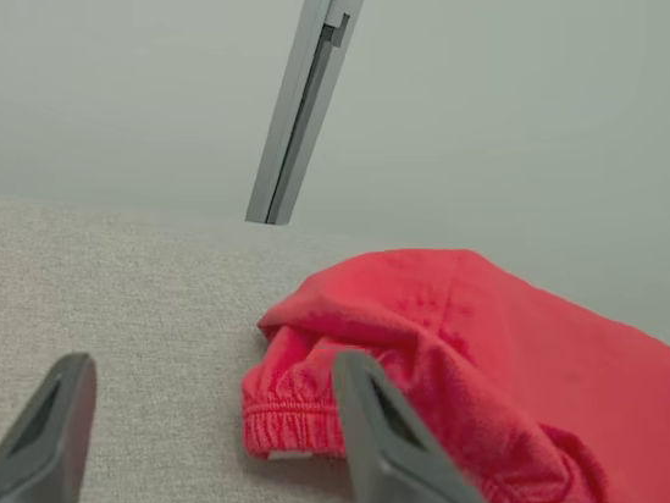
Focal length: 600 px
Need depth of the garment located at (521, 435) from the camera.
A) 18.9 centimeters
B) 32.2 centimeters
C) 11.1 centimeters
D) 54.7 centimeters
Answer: A
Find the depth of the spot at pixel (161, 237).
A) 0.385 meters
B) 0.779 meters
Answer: A
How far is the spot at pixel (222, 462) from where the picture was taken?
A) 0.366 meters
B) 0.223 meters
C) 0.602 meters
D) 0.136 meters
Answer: B
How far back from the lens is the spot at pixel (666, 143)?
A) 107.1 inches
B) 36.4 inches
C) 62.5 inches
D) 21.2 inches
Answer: B
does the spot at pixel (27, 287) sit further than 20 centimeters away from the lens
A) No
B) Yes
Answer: B
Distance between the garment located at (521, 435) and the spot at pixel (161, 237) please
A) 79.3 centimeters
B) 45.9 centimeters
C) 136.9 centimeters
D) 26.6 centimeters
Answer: D
